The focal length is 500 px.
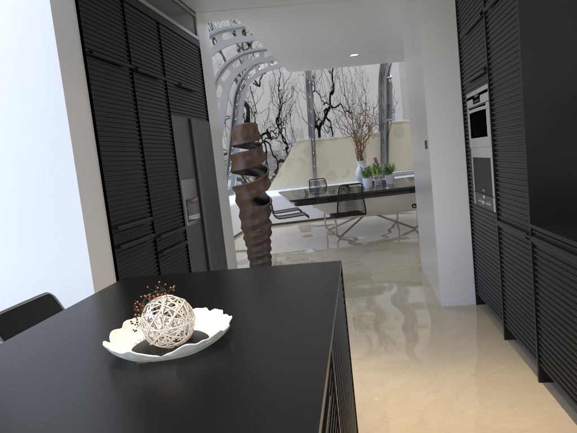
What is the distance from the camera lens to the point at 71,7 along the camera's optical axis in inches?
113

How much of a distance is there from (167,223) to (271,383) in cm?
306

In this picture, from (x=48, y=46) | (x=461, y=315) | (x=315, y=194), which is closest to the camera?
(x=48, y=46)

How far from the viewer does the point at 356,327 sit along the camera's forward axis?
12.5ft

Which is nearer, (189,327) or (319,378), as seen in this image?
(319,378)

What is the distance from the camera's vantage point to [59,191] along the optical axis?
2.81 meters

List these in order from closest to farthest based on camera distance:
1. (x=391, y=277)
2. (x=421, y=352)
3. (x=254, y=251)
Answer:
(x=421, y=352), (x=391, y=277), (x=254, y=251)

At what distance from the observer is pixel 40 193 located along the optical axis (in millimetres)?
2825

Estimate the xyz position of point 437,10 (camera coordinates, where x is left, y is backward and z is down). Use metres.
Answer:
(-1.14, -3.82, -1.57)

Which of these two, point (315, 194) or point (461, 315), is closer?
point (461, 315)

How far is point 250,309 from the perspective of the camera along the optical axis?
158 cm

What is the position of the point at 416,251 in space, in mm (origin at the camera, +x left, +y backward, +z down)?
(-1633, -6365, 449)

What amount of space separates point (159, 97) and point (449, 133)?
2.32m

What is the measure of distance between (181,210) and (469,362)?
2523 millimetres

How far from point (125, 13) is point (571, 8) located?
9.18ft

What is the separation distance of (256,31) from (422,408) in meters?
4.85

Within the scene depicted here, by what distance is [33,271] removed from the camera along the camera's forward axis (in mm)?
2895

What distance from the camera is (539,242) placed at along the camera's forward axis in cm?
242

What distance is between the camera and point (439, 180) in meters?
3.97

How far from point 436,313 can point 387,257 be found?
89.9 inches

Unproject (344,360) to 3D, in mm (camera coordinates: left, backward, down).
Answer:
(-202, -1798, 518)

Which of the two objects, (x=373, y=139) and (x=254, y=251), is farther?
(x=373, y=139)

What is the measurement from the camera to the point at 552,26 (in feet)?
8.01
